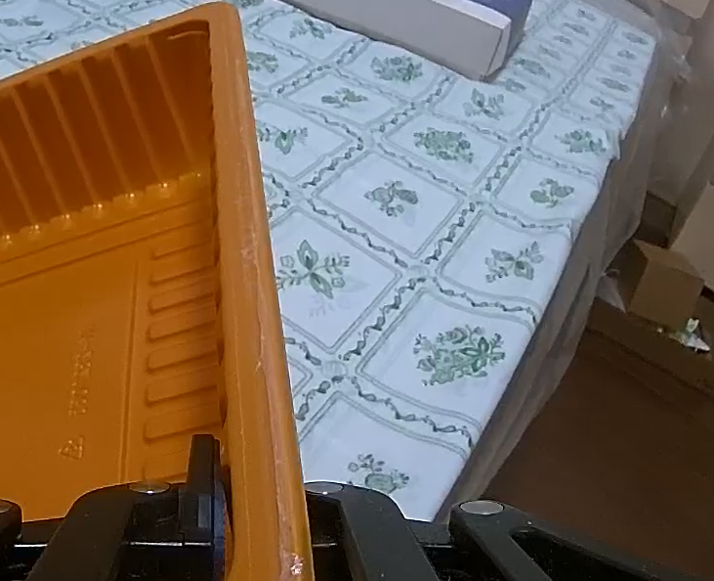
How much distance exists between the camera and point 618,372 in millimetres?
1246

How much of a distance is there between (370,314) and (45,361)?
174 mm

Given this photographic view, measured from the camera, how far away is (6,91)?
27.6cm

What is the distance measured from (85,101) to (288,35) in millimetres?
365

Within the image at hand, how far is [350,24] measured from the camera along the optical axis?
65.9 cm

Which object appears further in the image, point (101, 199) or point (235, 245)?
point (101, 199)

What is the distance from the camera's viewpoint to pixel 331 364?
0.335 m

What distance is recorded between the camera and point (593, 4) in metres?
1.236

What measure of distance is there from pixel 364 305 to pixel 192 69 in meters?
0.150

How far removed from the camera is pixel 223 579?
0.090 m

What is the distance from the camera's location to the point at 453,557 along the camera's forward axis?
0.289 feet

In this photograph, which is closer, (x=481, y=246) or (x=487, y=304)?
(x=487, y=304)

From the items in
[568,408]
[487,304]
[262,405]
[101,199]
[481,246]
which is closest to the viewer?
[262,405]

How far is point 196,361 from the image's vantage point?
212 mm

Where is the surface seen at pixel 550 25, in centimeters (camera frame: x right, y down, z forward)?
(27.3, -35.4, 93.1)

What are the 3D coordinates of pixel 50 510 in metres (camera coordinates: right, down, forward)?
(-0.082, 0.061, 0.182)

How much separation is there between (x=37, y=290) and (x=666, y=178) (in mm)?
1570
